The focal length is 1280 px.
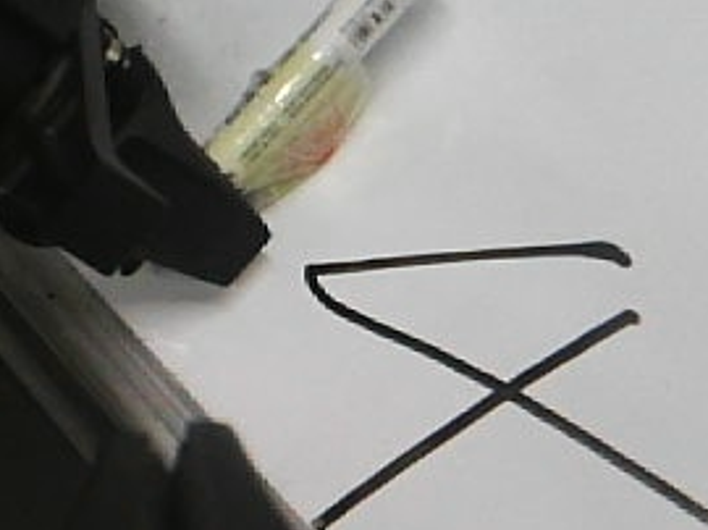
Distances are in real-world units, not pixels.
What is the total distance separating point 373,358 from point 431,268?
0.028 metres

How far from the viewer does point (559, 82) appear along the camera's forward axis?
34.7cm

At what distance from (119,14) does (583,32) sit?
0.146m

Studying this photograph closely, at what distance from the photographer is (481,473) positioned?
32.6 cm

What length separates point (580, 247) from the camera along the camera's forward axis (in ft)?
1.094

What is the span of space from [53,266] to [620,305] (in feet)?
0.542

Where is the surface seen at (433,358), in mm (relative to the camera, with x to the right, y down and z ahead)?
(20, 24, 338)

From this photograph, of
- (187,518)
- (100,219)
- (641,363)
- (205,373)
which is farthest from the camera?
(205,373)

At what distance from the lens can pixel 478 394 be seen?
33.2 centimetres

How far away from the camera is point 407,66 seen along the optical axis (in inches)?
14.29

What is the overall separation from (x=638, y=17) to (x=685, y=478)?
0.385 ft

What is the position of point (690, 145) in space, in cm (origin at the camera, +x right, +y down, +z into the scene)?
(8.2, -3.0, 33.1)

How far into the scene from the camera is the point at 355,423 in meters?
0.339

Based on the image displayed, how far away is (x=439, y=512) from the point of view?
12.84 inches

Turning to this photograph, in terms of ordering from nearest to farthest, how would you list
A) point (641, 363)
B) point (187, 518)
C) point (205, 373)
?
point (187, 518) < point (641, 363) < point (205, 373)

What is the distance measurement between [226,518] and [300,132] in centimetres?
26.4

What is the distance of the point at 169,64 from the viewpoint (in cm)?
38.9

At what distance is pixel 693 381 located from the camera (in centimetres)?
31.6

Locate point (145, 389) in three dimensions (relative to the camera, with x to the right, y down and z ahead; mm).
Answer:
(-59, 35, 361)

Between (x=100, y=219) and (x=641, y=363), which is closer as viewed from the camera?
(x=100, y=219)

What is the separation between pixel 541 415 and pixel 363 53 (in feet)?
0.356

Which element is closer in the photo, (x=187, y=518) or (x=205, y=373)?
(x=187, y=518)
